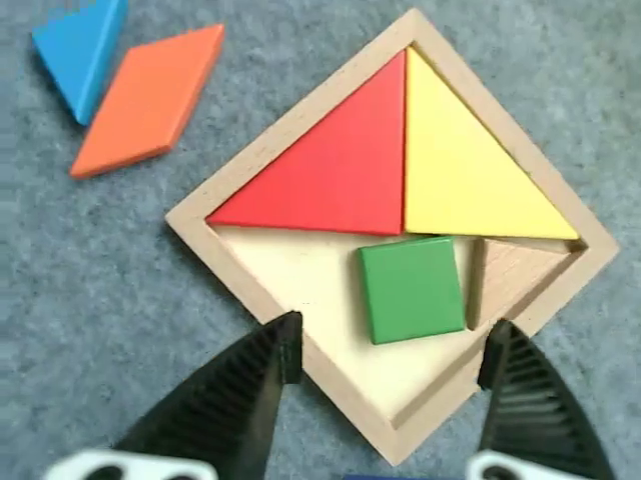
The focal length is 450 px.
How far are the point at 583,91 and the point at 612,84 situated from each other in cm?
1.4

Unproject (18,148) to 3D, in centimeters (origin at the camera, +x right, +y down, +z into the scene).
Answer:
(-10.6, -3.1, 15.5)

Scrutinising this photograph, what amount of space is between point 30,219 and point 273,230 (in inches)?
3.24

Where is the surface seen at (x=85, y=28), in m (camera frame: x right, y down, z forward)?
(-0.081, -0.070, 0.149)

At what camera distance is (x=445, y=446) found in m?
0.173

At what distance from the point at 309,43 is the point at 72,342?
0.136 m

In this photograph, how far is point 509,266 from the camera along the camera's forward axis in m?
0.171

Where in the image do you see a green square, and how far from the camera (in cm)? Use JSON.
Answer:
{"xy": [411, 289], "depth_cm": 16.4}

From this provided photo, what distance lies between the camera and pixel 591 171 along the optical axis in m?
0.183

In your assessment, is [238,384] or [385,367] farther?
[385,367]

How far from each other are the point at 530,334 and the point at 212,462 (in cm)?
13.6

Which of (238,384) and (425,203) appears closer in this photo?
(238,384)

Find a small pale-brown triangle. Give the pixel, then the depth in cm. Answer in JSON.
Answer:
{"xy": [511, 276], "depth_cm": 17.1}

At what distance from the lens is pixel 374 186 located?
16.2 cm

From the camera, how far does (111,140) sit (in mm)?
150

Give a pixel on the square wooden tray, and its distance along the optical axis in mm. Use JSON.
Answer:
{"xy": [292, 129], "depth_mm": 159}

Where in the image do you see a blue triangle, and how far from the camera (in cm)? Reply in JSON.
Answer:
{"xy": [80, 50], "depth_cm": 14.9}

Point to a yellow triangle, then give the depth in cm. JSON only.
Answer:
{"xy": [460, 176], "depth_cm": 16.7}

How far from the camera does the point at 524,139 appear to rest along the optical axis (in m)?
0.173

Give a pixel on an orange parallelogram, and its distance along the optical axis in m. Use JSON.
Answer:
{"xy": [148, 97], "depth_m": 0.151}

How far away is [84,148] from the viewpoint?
15.0 cm

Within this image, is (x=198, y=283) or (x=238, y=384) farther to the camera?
(x=198, y=283)

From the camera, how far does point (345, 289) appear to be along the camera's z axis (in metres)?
0.166
